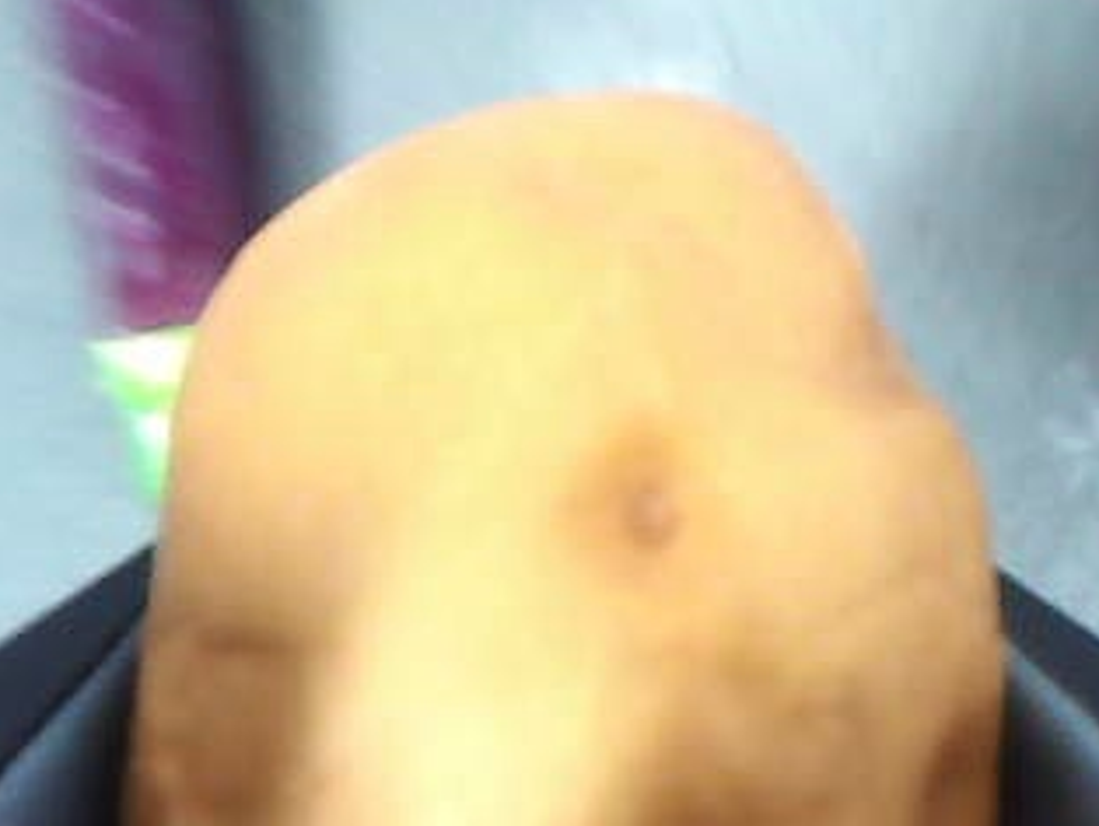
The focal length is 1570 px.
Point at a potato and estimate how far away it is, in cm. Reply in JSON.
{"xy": [568, 624], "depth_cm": 8.0}
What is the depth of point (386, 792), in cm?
7.7
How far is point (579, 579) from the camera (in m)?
0.08
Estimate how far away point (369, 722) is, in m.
0.08
